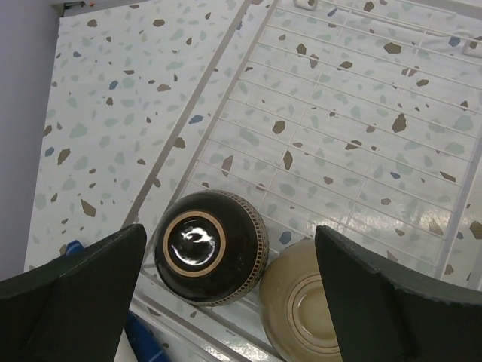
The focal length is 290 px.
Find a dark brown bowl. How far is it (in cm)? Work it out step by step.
Position in the image: (212, 249)
Opposite edges: (202, 304), (221, 191)
Apparent span = sqrt((221 - 202)^2 + (304 - 191)^2) = 115 px
Physical span ≈ 9.9 cm
Distance from the camera = focal length * physical span / apparent span = 290 * 9.9 / 115 = 25.0 cm
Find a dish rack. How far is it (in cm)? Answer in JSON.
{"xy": [345, 126], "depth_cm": 35.0}
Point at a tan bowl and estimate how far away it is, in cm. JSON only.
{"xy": [295, 313], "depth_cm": 21.3}
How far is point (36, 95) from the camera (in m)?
0.445
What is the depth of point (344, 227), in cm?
32.2
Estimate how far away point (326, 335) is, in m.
0.206
